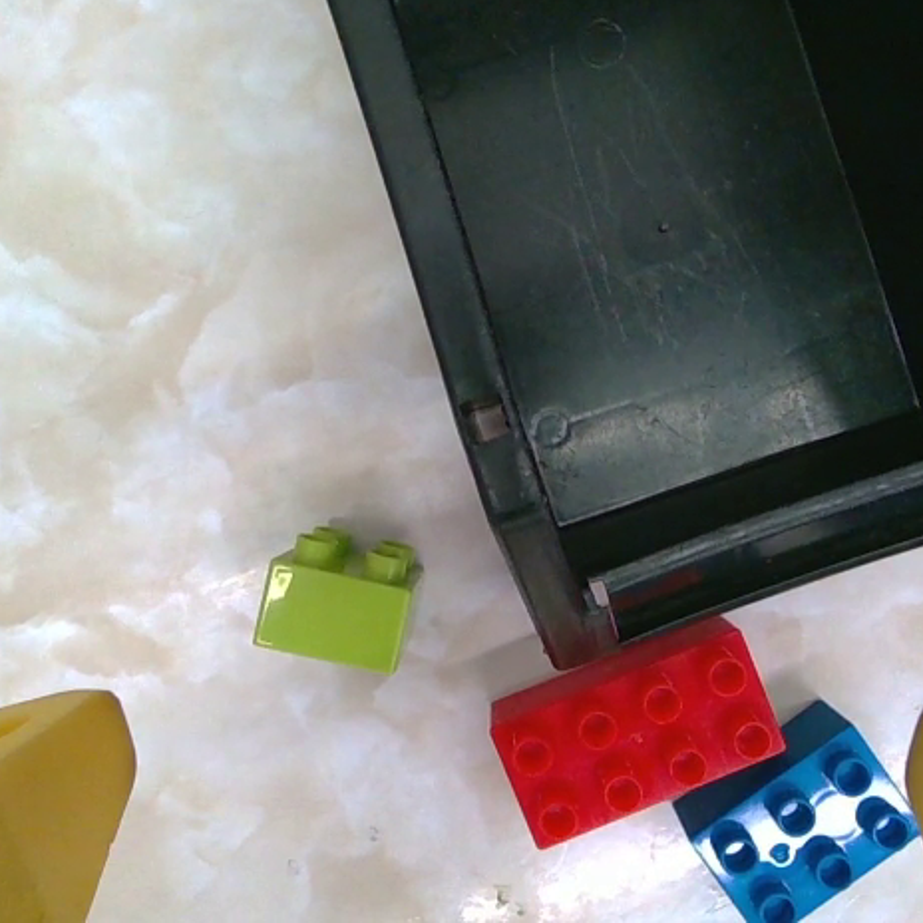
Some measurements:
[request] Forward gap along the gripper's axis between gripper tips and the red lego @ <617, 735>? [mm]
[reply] approximately 66 mm
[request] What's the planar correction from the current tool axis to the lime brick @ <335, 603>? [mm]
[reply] 40 mm to the left; 32 mm down
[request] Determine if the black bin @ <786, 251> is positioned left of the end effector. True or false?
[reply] false
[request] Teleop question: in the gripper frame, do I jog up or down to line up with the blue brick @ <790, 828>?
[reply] down
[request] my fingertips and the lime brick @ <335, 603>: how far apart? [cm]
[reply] approximately 8.5 cm
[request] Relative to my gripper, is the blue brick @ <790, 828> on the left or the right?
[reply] right
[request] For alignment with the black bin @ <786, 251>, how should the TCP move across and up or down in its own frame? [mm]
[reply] 67 mm to the right; 31 mm up
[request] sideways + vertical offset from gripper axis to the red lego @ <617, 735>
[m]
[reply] 0.023 m to the right; 0.067 m down
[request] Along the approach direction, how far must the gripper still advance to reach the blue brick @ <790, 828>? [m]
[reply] approximately 0.056 m
